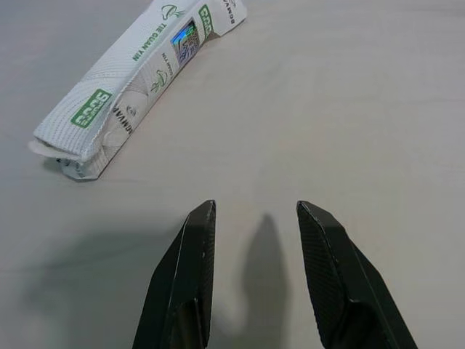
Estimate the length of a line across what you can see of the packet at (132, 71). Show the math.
Actual size ≈ 4.1 cm
Opposite edges: (108, 49), (159, 96)
Apparent size = √((159 - 108)² + (96 - 49)²) = 69 px
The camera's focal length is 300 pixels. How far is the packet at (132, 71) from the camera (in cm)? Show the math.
Distance from the camera = focal length · actual size / apparent size = 300 · 4.1 / 69 = 17.8 cm
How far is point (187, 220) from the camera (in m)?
0.091
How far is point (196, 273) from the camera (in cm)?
7.0
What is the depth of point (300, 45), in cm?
20.9
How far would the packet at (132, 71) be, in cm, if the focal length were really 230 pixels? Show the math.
Distance from the camera = focal length · actual size / apparent size = 230 · 4.1 / 69 = 13.7 cm
